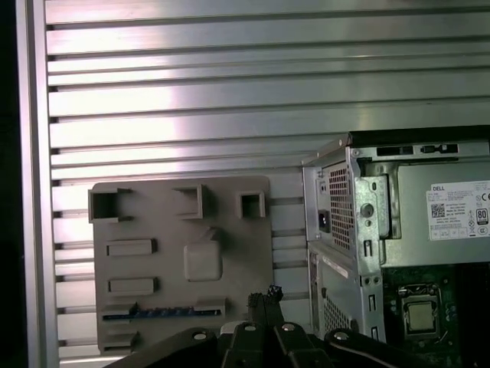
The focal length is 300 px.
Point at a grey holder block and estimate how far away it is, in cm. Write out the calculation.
Position in the image: (203, 261)
Edges: (183, 256), (220, 253)
Apparent span = √((220 - 183)² + (256 - 253)²) = 37 px
True span ≈ 2.8 cm
Depth = focal length × true span / apparent span = 300 × 2.8 / 37 = 22.7 cm
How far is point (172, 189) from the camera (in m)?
0.373
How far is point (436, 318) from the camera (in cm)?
36.1
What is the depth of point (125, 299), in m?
0.366
